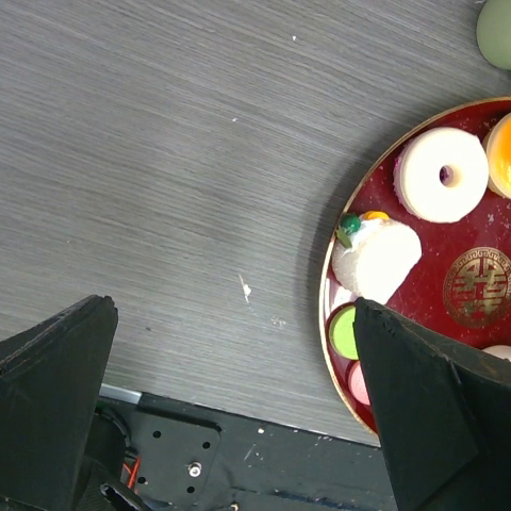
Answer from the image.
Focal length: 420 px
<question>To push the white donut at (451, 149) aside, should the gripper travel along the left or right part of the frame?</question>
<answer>right</answer>
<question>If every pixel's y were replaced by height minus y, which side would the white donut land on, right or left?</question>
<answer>right</answer>
